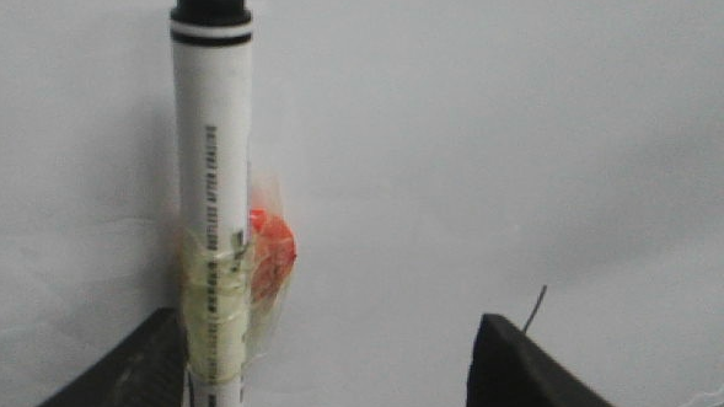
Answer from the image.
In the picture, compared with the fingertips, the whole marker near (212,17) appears higher.
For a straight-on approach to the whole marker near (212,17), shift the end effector 0.022 metres left and 0.060 metres up.
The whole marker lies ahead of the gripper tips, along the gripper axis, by 0.022 metres.
